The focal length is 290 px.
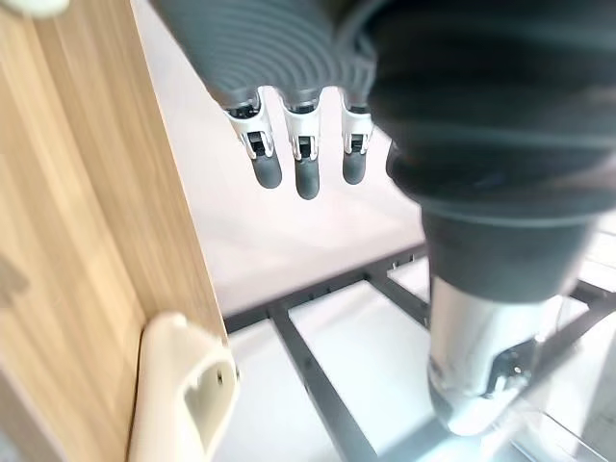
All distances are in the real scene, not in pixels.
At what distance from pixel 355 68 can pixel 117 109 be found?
27.7cm

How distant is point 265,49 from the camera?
0.066 m

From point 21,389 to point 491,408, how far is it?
0.161 m

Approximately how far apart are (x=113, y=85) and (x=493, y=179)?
1.024 ft

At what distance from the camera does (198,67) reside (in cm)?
7.8

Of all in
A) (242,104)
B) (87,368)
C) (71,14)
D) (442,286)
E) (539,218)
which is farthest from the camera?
(71,14)

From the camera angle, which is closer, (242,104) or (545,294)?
(545,294)

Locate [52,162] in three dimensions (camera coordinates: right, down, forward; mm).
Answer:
(-182, -53, 201)

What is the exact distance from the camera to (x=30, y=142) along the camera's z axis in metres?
0.178

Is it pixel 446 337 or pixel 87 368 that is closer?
pixel 446 337

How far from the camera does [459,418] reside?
0.085 meters

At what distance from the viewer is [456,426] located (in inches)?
3.50

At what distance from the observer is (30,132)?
0.180 metres

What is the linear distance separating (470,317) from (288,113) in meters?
0.108

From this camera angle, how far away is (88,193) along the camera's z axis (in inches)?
9.89

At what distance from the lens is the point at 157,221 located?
0.963ft

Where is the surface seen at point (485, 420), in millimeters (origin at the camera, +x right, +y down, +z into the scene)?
(52, 55, 89)

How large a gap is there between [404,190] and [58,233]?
0.215 metres

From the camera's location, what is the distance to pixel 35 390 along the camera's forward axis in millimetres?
115

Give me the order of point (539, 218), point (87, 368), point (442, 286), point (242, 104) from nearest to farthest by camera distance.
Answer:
point (539, 218)
point (442, 286)
point (242, 104)
point (87, 368)

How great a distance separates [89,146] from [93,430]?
0.721 ft

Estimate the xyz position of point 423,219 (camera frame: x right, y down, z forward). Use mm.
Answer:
(24, -4, 64)
